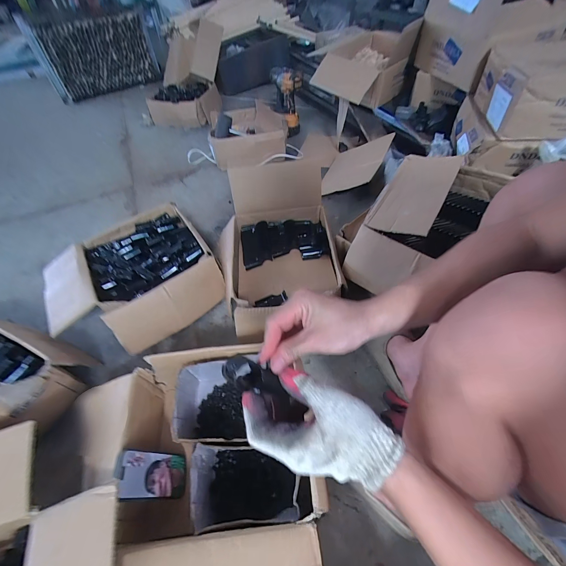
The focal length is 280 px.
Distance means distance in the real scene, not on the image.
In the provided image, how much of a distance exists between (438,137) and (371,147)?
0.26 m

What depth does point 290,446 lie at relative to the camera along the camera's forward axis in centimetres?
25.6

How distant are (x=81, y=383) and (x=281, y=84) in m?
1.40

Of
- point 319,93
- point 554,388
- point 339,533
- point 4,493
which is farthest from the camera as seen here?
point 319,93

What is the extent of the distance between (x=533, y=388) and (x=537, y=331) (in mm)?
41

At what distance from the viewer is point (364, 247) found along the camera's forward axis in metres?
0.68

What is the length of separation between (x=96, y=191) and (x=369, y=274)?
129.3 centimetres

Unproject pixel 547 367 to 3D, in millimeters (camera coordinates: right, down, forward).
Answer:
(189, 60, 203)

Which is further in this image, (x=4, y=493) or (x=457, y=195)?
(x=457, y=195)

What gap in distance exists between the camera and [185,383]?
0.59 meters

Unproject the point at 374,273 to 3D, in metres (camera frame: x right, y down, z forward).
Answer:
(0.221, -0.024, 0.691)

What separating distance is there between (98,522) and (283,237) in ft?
2.30

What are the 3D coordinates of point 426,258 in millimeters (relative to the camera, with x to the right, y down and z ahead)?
(310, -53, 614)

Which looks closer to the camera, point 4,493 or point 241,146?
point 4,493

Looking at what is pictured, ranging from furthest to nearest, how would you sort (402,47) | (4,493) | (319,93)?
(319,93)
(402,47)
(4,493)

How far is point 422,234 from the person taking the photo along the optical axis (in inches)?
24.02

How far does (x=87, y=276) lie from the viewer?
773mm

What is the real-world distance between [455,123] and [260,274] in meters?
0.79

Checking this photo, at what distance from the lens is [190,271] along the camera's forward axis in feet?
2.46

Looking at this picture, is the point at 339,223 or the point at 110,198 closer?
the point at 339,223

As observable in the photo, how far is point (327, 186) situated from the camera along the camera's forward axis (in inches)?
46.04

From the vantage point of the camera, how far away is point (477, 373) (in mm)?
230

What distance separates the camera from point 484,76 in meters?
0.80
